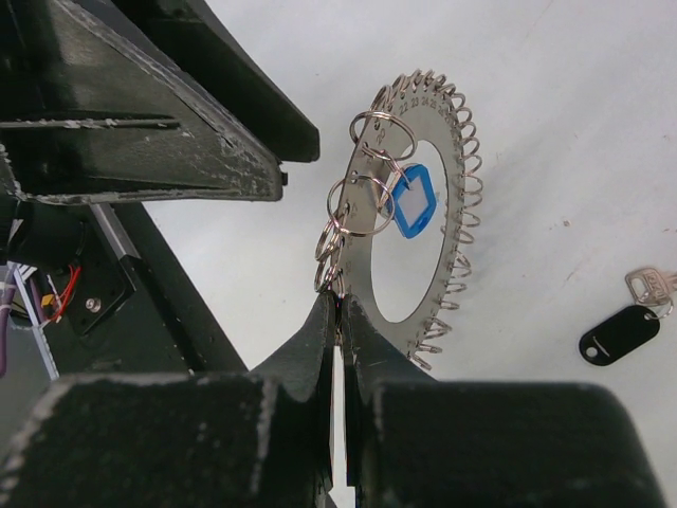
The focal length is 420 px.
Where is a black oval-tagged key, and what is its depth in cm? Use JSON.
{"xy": [633, 327], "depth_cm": 24.9}
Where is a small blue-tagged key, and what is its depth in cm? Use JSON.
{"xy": [415, 196], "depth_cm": 17.3}
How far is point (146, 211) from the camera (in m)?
0.420
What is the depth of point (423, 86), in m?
0.174
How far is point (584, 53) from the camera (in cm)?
30.9
